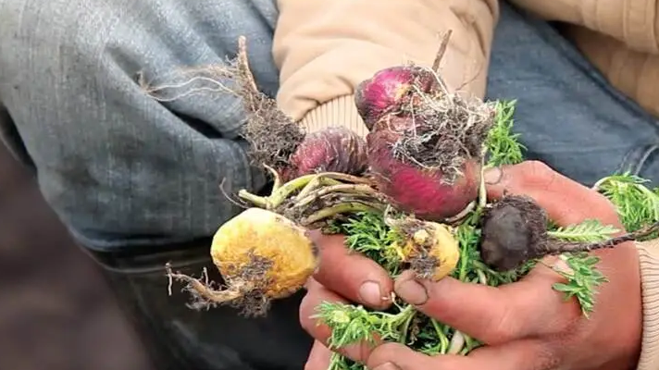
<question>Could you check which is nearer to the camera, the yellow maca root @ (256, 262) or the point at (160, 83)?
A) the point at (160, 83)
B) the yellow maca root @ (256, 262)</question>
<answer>B</answer>
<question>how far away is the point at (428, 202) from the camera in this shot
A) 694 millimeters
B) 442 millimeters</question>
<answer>A</answer>
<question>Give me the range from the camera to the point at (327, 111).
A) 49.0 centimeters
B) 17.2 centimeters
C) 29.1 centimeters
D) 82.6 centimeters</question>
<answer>D</answer>
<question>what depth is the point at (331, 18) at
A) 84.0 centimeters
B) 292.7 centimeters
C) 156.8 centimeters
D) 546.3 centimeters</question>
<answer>A</answer>
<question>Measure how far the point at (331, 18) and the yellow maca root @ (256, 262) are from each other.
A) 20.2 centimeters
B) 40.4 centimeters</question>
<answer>A</answer>
